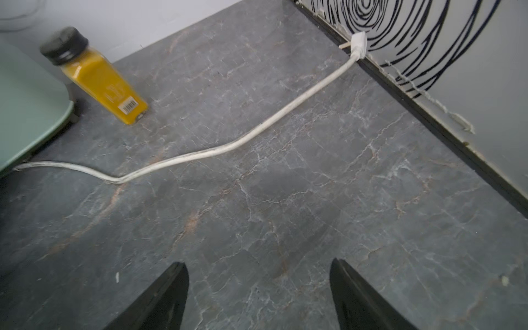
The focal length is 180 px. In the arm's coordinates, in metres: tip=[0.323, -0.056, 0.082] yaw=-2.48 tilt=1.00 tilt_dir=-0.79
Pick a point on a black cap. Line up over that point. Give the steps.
Black cap: pixel (66, 44)
Where the gripper would land: (275, 273)
Error right in the picture ≈ -0.197 m
Error up in the picture ≈ 0.191 m
Picture right, in the arm's axes = (cos(yaw), sin(yaw)) = (cos(-2.48), sin(-2.48)) = (-0.789, -0.614)
Picture up, in the arm's axes = (-sin(yaw), cos(yaw)) = (0.614, -0.789)
Move = error right × picture right + error up × picture up = -0.197 × (-0.789, -0.614) + 0.191 × (0.614, -0.789) = (0.273, -0.030) m
Goal = tip + move = (0.323, -0.056) + (0.273, -0.030) = (0.596, -0.086) m
Distance to move = √(0.273² + (-0.030)²) = 0.275 m
Lined up already (within 0.02 m)? 0.275 ≥ 0.02, so no
